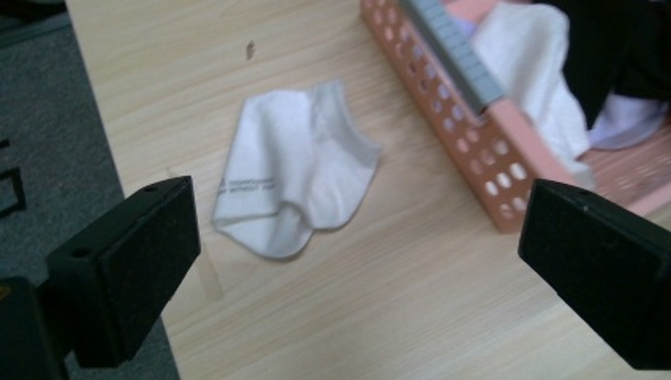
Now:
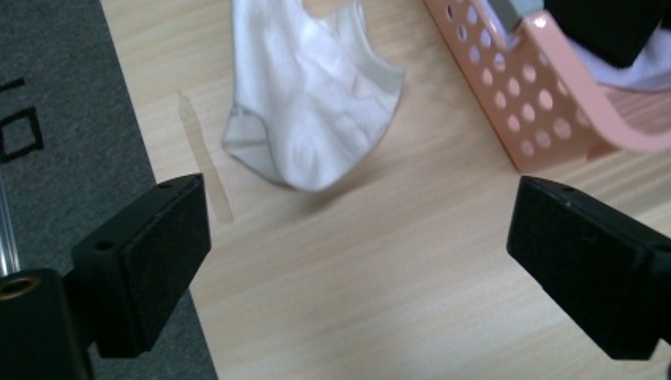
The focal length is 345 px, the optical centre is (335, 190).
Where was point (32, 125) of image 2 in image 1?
[15, 186]
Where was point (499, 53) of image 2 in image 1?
[471, 127]
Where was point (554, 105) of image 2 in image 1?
[526, 176]
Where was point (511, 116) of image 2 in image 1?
[488, 182]
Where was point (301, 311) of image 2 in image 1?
out of view
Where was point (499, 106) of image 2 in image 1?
[476, 172]
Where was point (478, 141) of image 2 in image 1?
[460, 204]
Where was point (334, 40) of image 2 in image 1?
[317, 111]
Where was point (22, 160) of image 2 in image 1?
[4, 222]
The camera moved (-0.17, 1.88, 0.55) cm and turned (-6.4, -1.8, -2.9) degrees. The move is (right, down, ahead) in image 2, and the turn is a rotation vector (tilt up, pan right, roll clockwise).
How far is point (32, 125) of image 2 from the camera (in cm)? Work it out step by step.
Match in image 1: (15, 186)
Lens distortion: small
With the camera's turn undone = (15, 186) rotated by (6.4, 1.8, 2.9) degrees = (33, 132)
Disparity in y = 132 - 125 = 7 px, too small to triangulate
Depth ~ 86.4 cm
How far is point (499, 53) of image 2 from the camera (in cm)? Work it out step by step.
Match in image 1: (471, 127)
Lens distortion: small
With the camera's turn undone = (471, 127) rotated by (6.4, 1.8, 2.9) degrees = (492, 93)
Disparity in y = 93 - 53 = 40 px
Pixels from centre = 93 - 190 = -97 px
Depth = (focal length * move down - pixels from centre * move ahead) / disparity = (345 * 1.88 - (-97) * 0.55) / 40 = (648.6 - (-53.35)) / 40 = 701.95 / 40 = 17.5 cm
